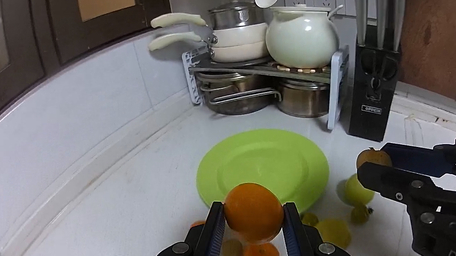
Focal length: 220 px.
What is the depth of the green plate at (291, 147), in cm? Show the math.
Physical span ≈ 22.4 cm
Edges: (198, 165), (329, 173)
Span in pixels = √((329 - 198)² + (173 - 165)²) = 131 px
Depth = focal length · physical span / span in pixels = 220 · 22.4 / 131 = 37.6 cm
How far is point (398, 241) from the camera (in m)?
0.23
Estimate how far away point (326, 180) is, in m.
0.32
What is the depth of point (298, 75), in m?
0.40
